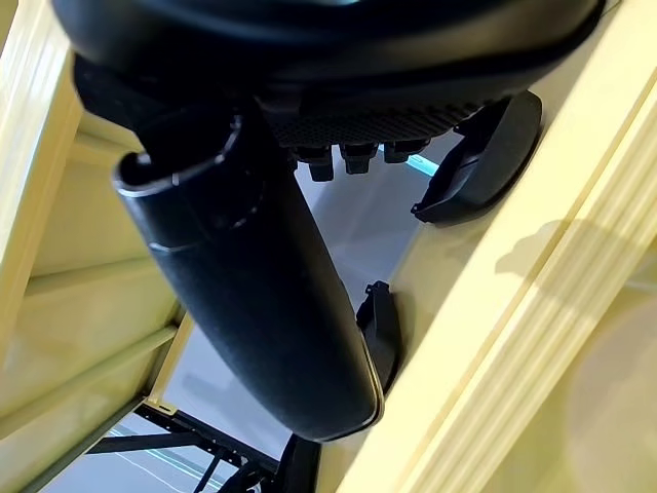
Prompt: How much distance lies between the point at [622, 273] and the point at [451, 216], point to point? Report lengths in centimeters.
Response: I get 13.7 cm.

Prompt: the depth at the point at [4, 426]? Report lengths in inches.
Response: 10.4 in or so.

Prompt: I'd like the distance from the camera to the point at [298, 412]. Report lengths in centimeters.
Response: About 8.2 cm from the camera.

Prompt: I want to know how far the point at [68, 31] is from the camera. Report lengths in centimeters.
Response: Roughly 4.7 cm.

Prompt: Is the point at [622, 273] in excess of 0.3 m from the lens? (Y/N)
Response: N

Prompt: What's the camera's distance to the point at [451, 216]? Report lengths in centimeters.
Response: I'd estimate 25.8 cm.

